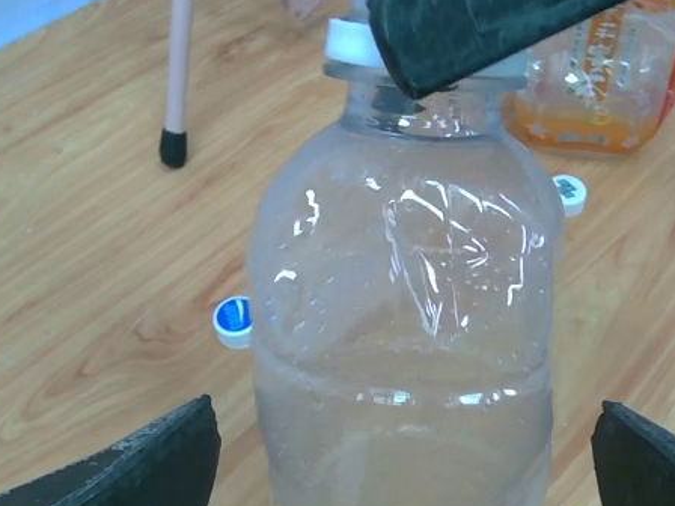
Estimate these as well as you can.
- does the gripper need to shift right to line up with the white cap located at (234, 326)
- no
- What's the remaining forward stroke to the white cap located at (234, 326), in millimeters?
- roughly 173 mm
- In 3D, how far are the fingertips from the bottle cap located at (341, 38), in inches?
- roughly 3.2 in
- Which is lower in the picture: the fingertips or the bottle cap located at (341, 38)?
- the fingertips
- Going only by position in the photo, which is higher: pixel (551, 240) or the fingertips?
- pixel (551, 240)
